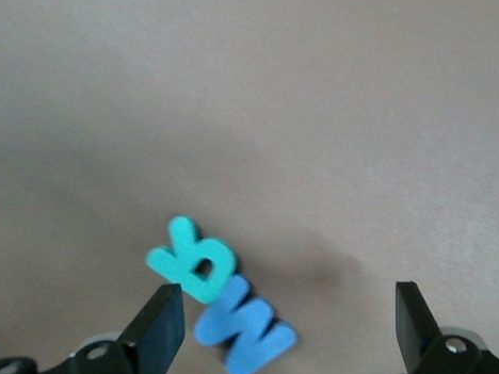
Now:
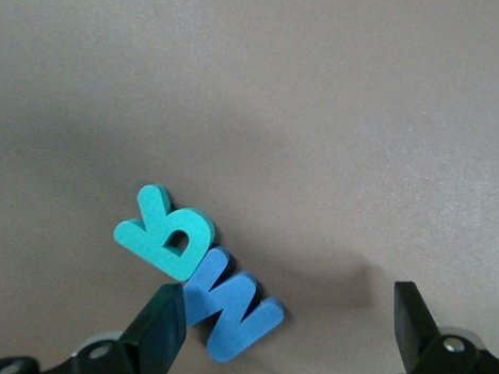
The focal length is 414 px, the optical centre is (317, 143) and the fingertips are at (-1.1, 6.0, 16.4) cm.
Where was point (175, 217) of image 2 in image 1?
[202, 247]
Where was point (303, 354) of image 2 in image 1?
[313, 373]
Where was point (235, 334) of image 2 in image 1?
[252, 353]
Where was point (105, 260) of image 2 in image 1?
[136, 283]
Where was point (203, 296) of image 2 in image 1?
[224, 318]
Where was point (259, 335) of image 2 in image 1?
[274, 354]
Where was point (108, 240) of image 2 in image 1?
[139, 264]
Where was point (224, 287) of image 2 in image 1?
[243, 310]
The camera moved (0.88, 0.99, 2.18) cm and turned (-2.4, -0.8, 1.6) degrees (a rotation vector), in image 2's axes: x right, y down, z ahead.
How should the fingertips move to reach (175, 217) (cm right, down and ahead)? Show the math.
In image 1: (202, 247)
Lens distortion: small
Without the rotation = (202, 247) rotated by (2.4, 0.8, -1.6) degrees = (212, 231)
Parallax in x = 212 - 175 = 37 px
Pixels from centre = 212 - 317 = -105 px
Depth = (focal length * move right - pixels from centre * move ahead) / parallax = (414 * 0.88 - (-105) * 2.18) / 37 = (364.32 - (-228.9)) / 37 = 593.22 / 37 = 16.0 cm
Right of the camera = (x - centre x) * depth / focal length = (175 - 317) * 16.0 / 414 = -5.5 cm
Down from the camera = (y - centre y) * depth / focal length = (217 - 143) * 16.0 / 414 = 2.9 cm
Offset = (right, down, depth) - fingertips = (-5.5, 2.9, 16.0) - (-1.1, 6.0, 16.4) = (-4.4, -3.1, -0.4) cm
If I closed now, would that point be between the fingertips? no
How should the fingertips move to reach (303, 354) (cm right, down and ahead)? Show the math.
In image 1: (313, 373)
Lens distortion: small
Without the rotation = (313, 373) rotated by (2.4, 0.8, -1.6) degrees = (325, 351)
Parallax in x = 325 - 303 = 22 px
Pixels from centre = 325 - 317 = 8 px
Depth = (focal length * move right - pixels from centre * move ahead) / parallax = (414 * 0.88 - 8 * 2.18) / 22 = (364.32 - 17.44) / 22 = 346.88 / 22 = 15.8 cm
Right of the camera = (x - centre x) * depth / focal length = (303 - 317) * 15.8 / 414 = -0.5 cm
Down from the camera = (y - centre y) * depth / focal length = (354 - 143) * 15.8 / 414 = 8.1 cm
Offset = (right, down, depth) - fingertips = (-0.5, 8.1, 15.8) - (-1.1, 6.0, 16.4) = (0.6, 2.1, -0.6) cm
If I closed now, would that point be between the fingertips? no
